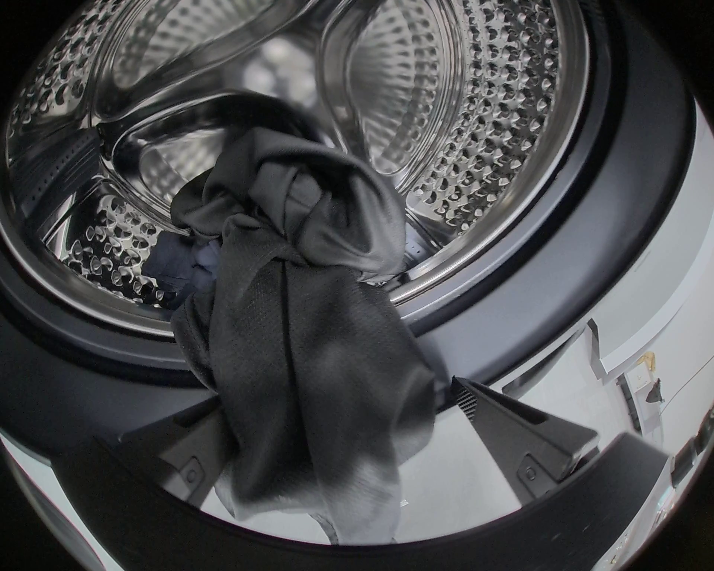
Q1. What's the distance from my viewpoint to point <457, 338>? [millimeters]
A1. 113

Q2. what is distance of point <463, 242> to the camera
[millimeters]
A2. 131

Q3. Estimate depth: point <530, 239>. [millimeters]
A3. 95

